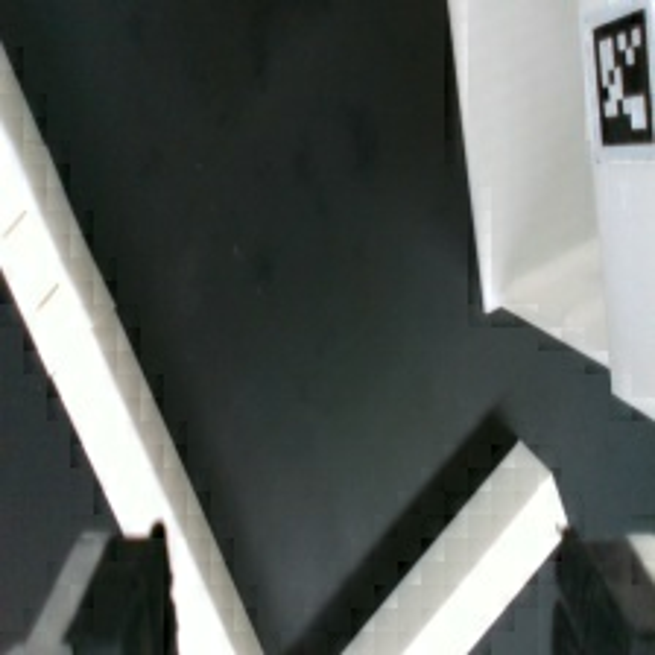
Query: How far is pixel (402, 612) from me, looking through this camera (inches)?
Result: Approximately 9.5 in.
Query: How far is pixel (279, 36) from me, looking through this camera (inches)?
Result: Approximately 8.6 in.
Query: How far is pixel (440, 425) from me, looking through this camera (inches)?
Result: Approximately 9.8 in.
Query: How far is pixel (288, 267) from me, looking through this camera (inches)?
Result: Approximately 9.1 in.
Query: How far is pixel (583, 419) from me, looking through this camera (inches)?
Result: Approximately 10.3 in.
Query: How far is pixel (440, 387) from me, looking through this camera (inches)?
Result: Approximately 9.7 in.
